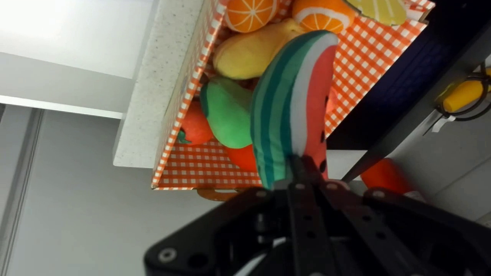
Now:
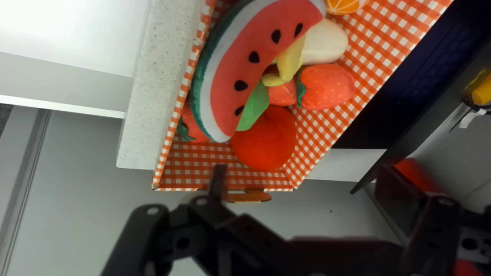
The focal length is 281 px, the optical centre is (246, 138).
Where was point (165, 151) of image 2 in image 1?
[165, 155]
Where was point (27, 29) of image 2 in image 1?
[25, 30]
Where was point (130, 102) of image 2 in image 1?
[130, 106]
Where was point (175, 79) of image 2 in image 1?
[172, 86]
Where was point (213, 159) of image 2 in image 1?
[207, 160]
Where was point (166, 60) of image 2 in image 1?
[165, 69]
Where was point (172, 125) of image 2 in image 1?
[174, 132]
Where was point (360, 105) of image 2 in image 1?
[342, 116]
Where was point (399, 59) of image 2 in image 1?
[376, 77]
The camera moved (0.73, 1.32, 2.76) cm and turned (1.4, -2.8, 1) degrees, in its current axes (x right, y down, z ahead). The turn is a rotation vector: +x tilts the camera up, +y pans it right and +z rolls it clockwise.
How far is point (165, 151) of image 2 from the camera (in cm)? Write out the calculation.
Same point in image 1: (165, 155)
Lens distortion: small
Corrected for the turn = (165, 155) rotated by (-1.4, 2.8, -1) degrees = (180, 163)
Disparity in x = 180 - 165 = 15 px
Pixels from centre = 180 - 246 = -66 px
Depth = (focal length * move right - pixels from centre * move ahead) / disparity = (281 * 0.73 - (-66) * 2.76) / 15 = (205.13 - (-182.16)) / 15 = 387.29 / 15 = 25.8 cm
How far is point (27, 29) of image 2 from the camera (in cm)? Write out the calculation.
Same point in image 1: (25, 30)
Lens distortion: small
Corrected for the turn = (25, 30) rotated by (-1.4, 2.8, -1) degrees = (47, 45)
Disparity in x = 47 - 27 = 20 px
Pixels from centre = 47 - 246 = -199 px
Depth = (focal length * move right - pixels from centre * move ahead) / disparity = (281 * 0.73 - (-199) * 2.76) / 20 = (205.13 - (-549.24)) / 20 = 754.37 / 20 = 37.7 cm
